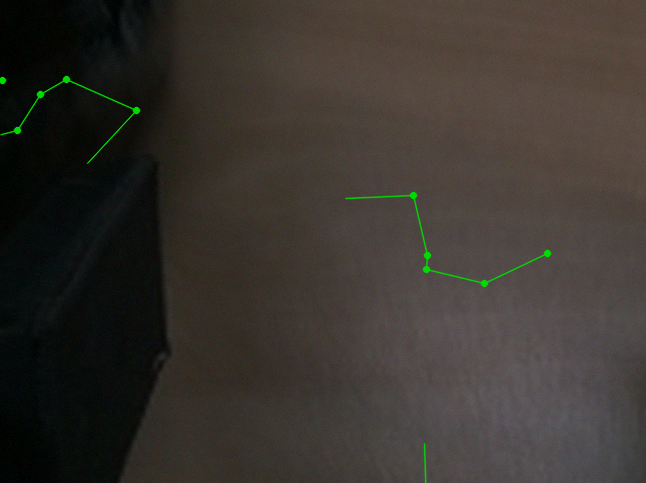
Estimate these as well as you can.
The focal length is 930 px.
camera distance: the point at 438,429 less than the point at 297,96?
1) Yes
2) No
1
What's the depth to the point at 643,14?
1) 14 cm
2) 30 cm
1
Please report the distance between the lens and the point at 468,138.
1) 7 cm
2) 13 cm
2
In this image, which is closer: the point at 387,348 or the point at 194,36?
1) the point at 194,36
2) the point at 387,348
2
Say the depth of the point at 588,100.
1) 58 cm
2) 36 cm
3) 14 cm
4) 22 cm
3
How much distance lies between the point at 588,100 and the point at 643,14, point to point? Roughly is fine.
2 cm
